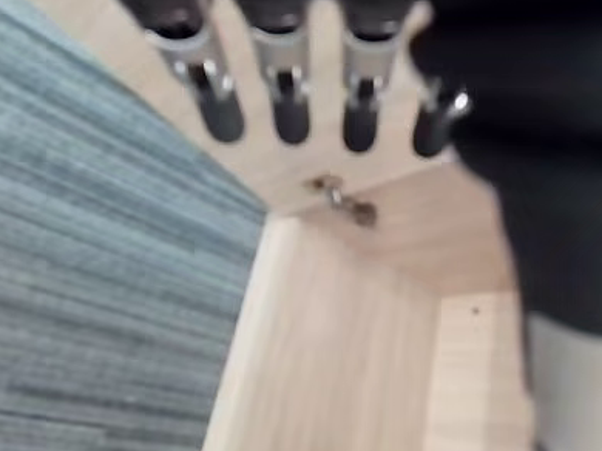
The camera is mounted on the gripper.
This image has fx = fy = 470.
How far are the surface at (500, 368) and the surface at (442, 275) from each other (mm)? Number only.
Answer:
160
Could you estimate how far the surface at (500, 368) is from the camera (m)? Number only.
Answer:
0.649
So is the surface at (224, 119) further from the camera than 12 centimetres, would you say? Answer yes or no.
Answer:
Yes.
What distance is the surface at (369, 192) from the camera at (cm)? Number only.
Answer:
51.7
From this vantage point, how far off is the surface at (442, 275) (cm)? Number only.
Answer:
67.5
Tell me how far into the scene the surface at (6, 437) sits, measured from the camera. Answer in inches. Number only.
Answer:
18.2
